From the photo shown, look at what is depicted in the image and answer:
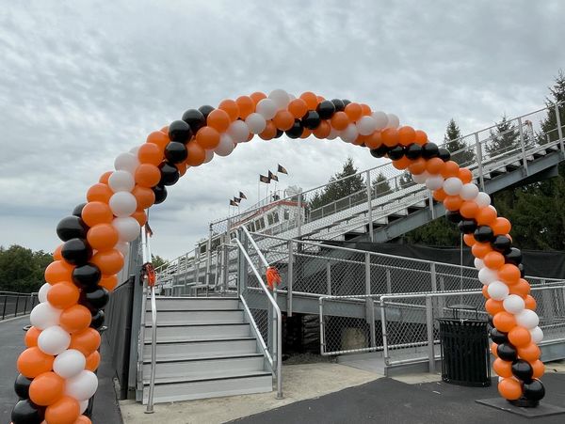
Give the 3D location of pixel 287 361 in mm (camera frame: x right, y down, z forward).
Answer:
(97, 2803, 7828)

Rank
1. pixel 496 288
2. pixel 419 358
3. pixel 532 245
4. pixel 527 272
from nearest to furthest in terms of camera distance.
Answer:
pixel 496 288 → pixel 419 358 → pixel 527 272 → pixel 532 245

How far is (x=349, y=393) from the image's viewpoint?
517 cm

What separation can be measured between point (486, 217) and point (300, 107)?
2.65 m

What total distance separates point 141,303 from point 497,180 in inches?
423

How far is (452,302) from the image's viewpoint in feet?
28.8

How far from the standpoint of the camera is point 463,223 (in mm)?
5211

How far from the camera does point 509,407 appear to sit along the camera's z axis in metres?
4.65

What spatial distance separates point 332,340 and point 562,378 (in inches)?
163

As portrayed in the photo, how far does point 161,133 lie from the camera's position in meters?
3.88

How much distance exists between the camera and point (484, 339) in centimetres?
575

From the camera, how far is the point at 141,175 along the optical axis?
12.0 ft

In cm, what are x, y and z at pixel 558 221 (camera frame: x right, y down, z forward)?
(1056, 36, 1598)

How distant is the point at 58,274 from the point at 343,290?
5888 millimetres

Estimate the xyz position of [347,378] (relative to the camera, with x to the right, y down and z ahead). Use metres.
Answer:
(0.92, 2.39, 5.98)

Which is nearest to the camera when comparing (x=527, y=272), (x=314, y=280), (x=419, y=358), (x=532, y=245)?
(x=419, y=358)

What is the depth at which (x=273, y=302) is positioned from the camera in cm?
523

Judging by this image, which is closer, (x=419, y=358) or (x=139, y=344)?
(x=139, y=344)

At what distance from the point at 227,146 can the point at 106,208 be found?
128cm

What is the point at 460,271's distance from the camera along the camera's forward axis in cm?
1018

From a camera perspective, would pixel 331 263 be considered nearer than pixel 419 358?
No

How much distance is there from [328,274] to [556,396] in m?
3.91

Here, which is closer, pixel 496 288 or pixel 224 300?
pixel 496 288
